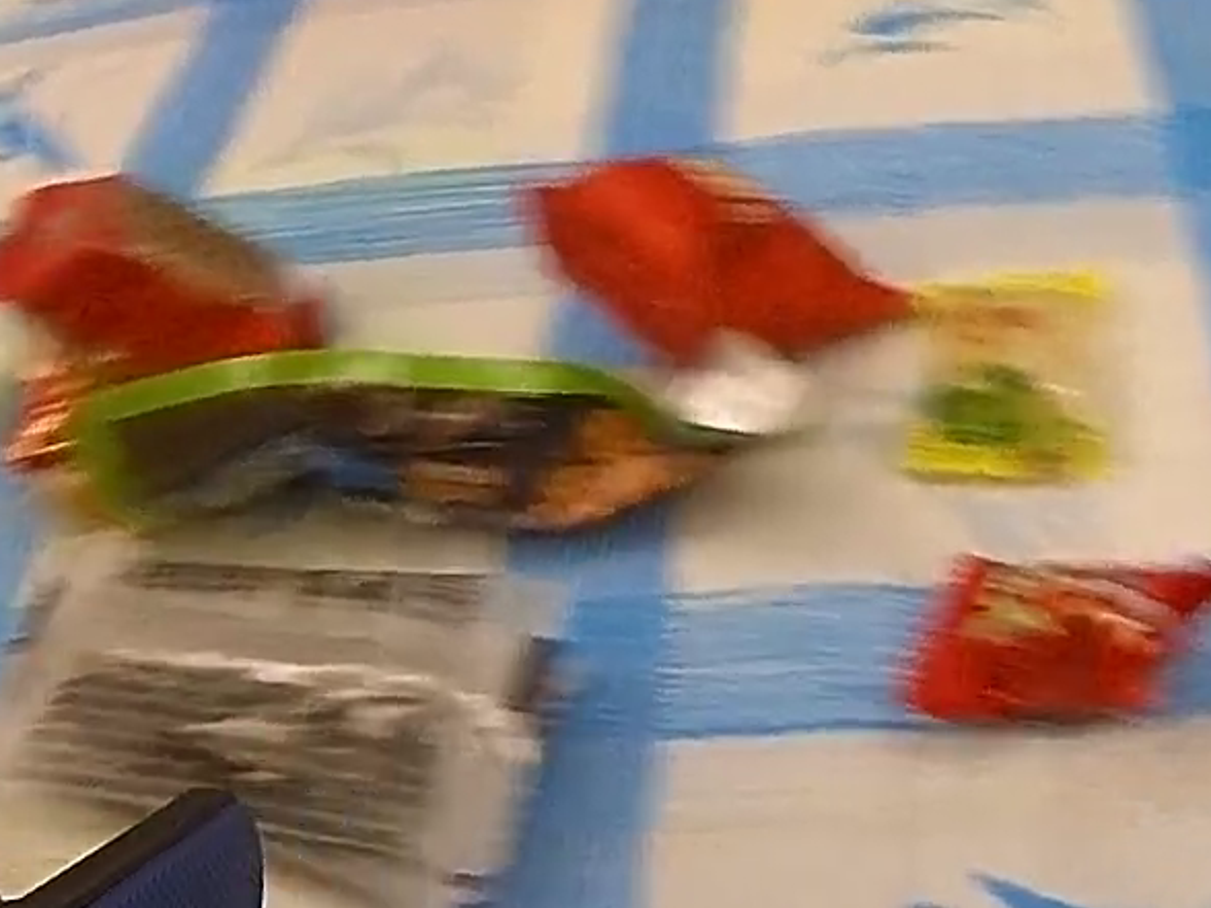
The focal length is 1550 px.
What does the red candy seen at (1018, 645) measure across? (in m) Approximately 0.020 metres.
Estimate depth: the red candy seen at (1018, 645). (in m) About 0.197 metres.
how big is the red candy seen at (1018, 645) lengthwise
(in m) Best guess, 0.035 metres.
